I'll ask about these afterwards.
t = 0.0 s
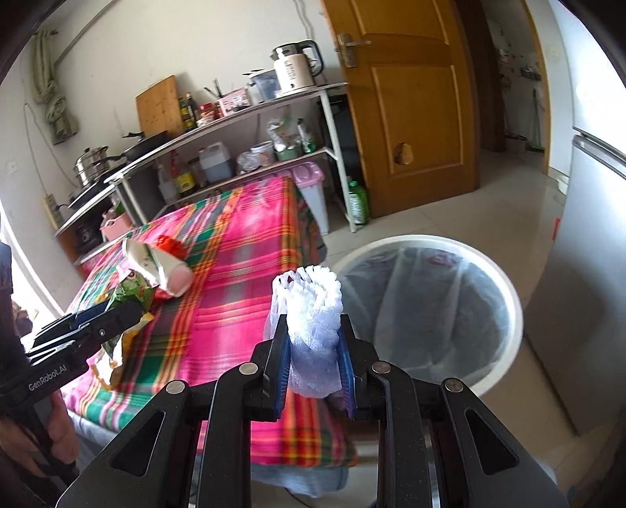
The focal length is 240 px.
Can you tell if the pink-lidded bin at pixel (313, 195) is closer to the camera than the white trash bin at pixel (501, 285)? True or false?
false
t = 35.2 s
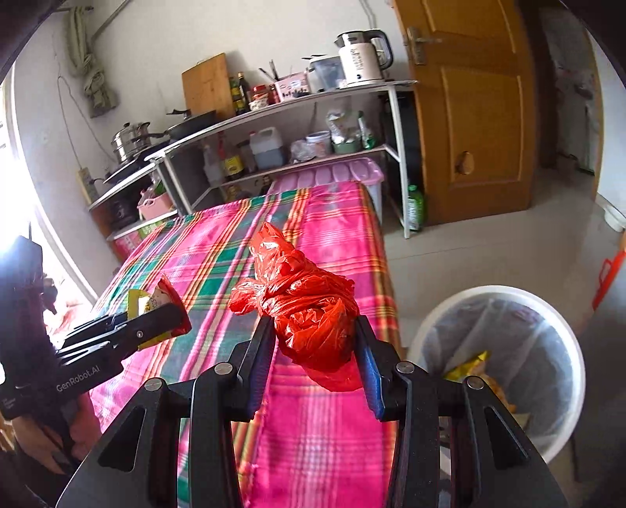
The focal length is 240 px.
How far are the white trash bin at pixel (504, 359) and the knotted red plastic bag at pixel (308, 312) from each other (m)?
Just about 0.361 meters.
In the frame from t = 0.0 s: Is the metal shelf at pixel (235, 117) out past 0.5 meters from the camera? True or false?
true
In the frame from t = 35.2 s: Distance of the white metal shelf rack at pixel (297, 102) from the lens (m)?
About 0.769 meters from the camera.
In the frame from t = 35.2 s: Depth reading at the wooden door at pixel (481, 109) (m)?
Depth: 0.726 meters.
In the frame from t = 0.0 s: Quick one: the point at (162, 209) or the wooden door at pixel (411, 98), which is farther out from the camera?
The point at (162, 209) is further away.
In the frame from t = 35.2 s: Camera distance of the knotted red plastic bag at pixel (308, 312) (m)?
Approximately 0.110 meters.
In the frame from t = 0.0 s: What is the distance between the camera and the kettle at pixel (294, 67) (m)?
Approximately 0.714 meters.
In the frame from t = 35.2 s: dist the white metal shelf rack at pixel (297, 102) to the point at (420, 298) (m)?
0.880 meters or so.
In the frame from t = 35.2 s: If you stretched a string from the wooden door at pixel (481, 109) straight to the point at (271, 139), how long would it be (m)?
approx 1.051 meters
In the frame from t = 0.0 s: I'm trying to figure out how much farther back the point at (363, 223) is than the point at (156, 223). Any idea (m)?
That's about 0.648 meters.
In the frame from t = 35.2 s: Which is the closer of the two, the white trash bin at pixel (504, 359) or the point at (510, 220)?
The white trash bin at pixel (504, 359), by the look of it.
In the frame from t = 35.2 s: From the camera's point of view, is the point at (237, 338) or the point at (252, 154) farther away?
Probably the point at (252, 154).
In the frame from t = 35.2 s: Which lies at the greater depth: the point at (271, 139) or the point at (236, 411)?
The point at (271, 139), it's more distant.
